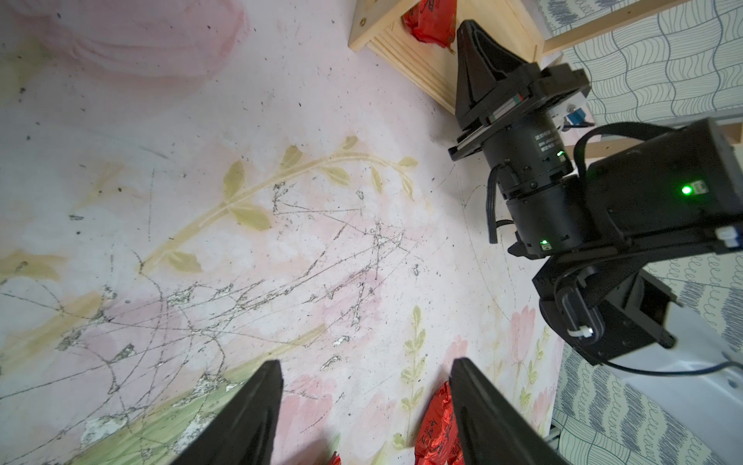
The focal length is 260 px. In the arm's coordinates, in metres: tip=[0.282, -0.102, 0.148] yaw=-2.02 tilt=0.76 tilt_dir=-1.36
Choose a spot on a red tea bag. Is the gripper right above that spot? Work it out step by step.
Red tea bag: at (429, 20)
Going straight down, the gripper lands at: (265, 293)
Error right in the picture: about 0.122 m
Error up in the picture: about 0.210 m
Picture right, in the arm's axes = (cos(yaw), sin(yaw)) = (cos(-2.02), sin(-2.02)) = (-0.434, -0.901)
Picture up, in the arm's axes = (-sin(yaw), cos(yaw)) = (0.901, -0.434)
Move = error right * picture right + error up * picture up = 0.122 * (-0.434, -0.901) + 0.210 * (0.901, -0.434) = (0.136, -0.201) m
New position = tip + move = (0.282, -0.102) + (0.136, -0.201) = (0.418, -0.303) m
Distance to move = sqrt(0.136^2 + (-0.201)^2) = 0.243 m
Lined up (within 0.02 m)? 0.243 >= 0.02, so no
